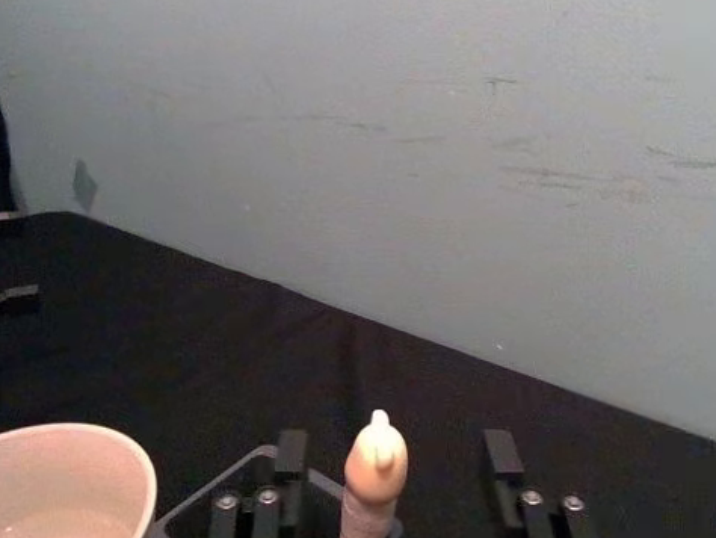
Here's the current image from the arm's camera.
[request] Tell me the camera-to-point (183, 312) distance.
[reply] 57.2 centimeters.
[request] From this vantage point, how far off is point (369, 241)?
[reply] 52.4 centimeters.
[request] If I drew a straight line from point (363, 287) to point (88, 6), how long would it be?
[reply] 44.9 centimeters.
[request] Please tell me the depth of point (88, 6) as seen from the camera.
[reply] 66.1 centimeters.
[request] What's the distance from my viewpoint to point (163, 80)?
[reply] 62.4 centimeters.
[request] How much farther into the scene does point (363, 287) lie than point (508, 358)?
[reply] 7.2 centimeters.
